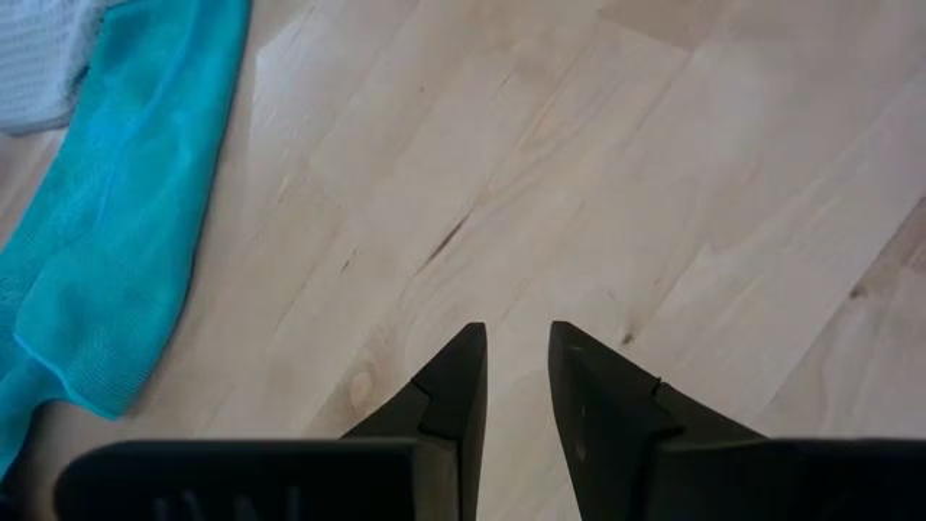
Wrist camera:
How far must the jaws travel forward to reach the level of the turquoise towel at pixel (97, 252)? Approx. 15.2 centimeters.
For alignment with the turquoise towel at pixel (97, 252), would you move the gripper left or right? Left.
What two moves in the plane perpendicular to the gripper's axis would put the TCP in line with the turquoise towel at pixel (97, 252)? Left: 22.0 centimeters, down: 2.8 centimeters.
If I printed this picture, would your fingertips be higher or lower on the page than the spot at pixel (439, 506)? Higher.
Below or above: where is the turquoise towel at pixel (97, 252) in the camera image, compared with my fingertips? Above.
